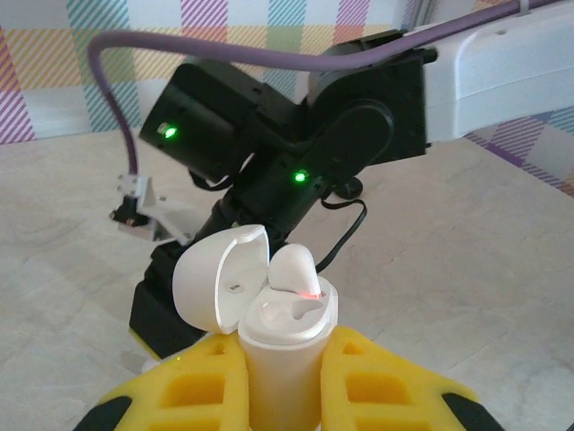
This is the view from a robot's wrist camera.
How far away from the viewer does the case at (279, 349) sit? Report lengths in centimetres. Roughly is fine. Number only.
7
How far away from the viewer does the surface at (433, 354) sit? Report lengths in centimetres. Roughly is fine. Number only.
39
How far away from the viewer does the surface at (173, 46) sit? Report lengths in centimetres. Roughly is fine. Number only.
17
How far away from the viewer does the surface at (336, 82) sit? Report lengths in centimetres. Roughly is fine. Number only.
19
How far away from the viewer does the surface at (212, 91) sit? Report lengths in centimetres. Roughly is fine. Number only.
21
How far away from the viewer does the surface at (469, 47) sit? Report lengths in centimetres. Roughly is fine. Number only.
19
